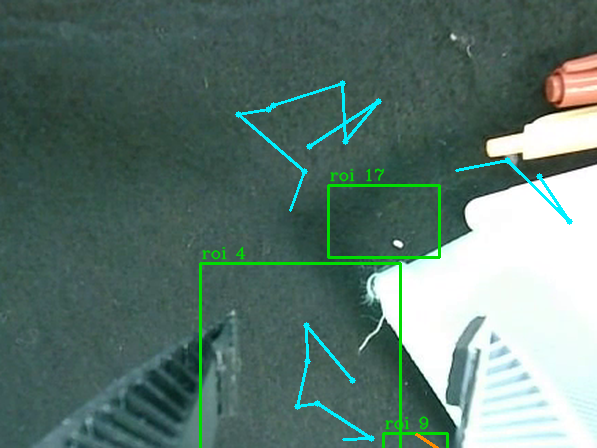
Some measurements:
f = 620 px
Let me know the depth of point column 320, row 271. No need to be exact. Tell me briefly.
Roughly 211 millimetres from the viewpoint.
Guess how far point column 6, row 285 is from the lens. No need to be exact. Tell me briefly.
About 218 millimetres.
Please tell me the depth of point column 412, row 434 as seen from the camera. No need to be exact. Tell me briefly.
217 millimetres or so.
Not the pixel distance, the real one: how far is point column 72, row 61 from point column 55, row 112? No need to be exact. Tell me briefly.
18 millimetres or so.
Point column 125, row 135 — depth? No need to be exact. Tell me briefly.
Somewhere near 208 millimetres.
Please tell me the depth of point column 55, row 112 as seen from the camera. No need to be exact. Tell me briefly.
That's 208 millimetres.
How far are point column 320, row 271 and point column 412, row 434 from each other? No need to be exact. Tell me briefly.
Estimated: 67 millimetres.
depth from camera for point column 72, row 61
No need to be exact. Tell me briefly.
Roughly 206 millimetres.
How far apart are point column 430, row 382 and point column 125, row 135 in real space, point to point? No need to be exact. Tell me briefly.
Just about 129 millimetres.
